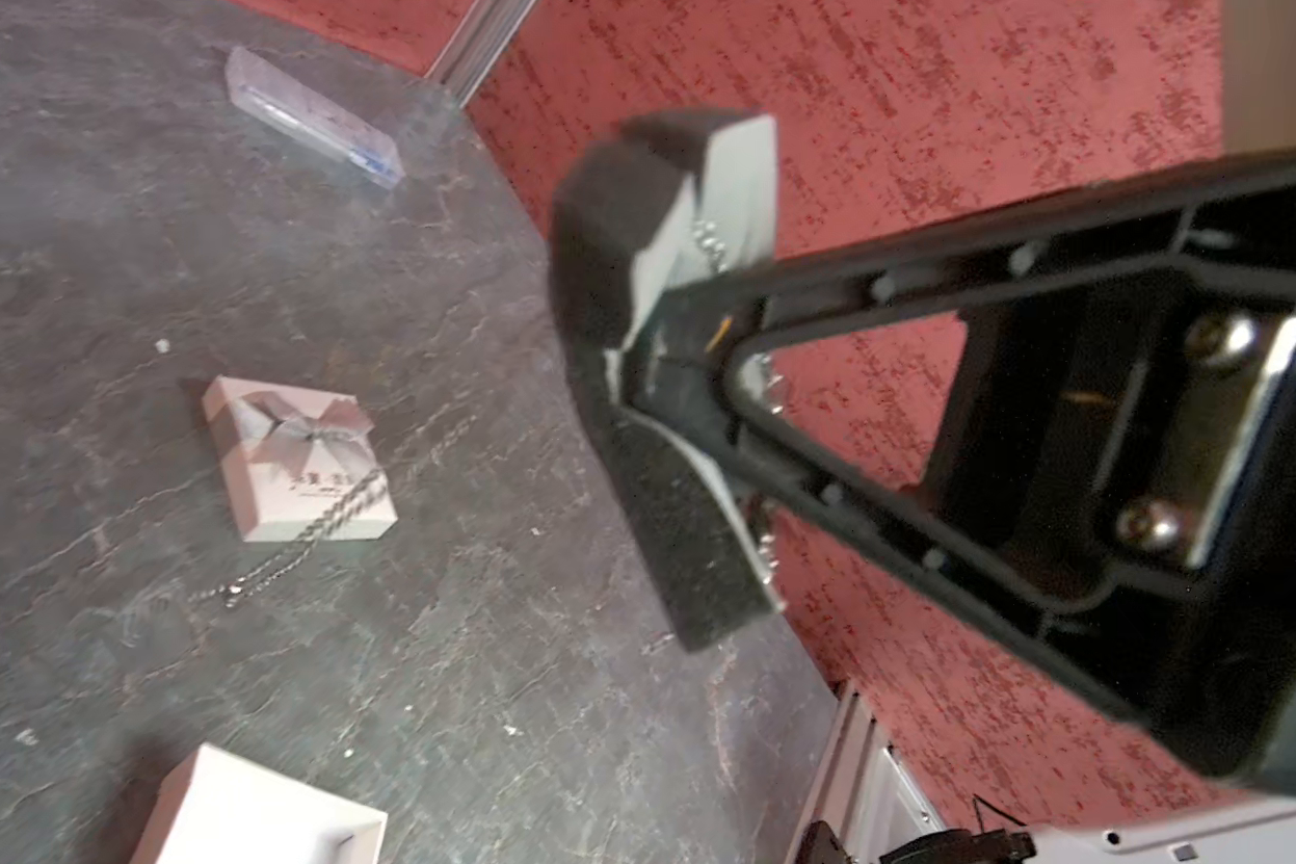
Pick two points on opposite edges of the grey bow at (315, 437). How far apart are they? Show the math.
Actual span ≈ 6.4 cm
Edge pixels: (233, 430), (367, 442)
Span in the image = √((367 - 233)² + (442 - 430)²) = 135 px
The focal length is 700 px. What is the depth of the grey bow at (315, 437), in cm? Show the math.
Depth = focal length × actual span / span in the image = 700 × 6.4 / 135 = 33.2 cm
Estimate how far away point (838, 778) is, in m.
0.605
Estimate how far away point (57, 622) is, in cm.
25.0
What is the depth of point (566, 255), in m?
0.087
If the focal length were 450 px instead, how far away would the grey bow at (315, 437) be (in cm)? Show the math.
Depth = focal length × actual span / span in the image = 450 × 6.4 / 135 = 21.3 cm
